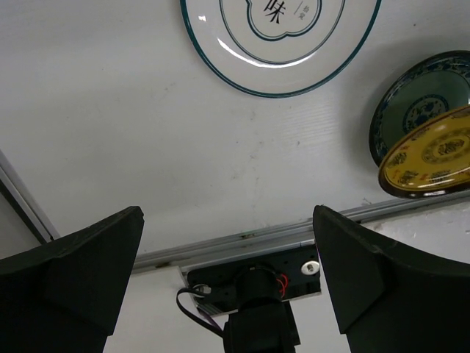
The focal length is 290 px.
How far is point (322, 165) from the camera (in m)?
0.356
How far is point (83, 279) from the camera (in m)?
0.095
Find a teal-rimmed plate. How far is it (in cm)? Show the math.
Position in the image: (272, 48)
Opposite edges: (196, 48), (359, 48)
Span in the image = 359 - 196 = 163 px
Physical span ≈ 15.6 cm
Depth = focal length · physical span / span in the image = 290 · 15.6 / 163 = 27.8 cm
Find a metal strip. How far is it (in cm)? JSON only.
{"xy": [217, 250], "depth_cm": 41.5}
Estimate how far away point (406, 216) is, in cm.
40.5
